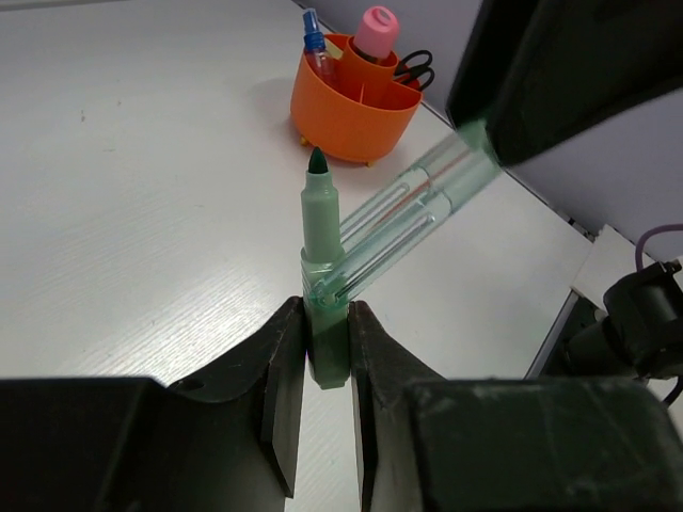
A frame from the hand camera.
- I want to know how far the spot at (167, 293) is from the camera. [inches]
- The camera is 13.5 inches from the spot at (167, 293).
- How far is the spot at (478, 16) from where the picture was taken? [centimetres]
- It's roughly 11.0 centimetres from the lens.
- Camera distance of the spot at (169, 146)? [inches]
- The camera is 17.2 inches from the spot at (169, 146).
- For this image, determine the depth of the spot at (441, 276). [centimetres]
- Somewhere near 46.5 centimetres.
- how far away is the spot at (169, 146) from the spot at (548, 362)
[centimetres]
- That's roughly 46.0 centimetres.
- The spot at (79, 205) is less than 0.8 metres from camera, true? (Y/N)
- Y
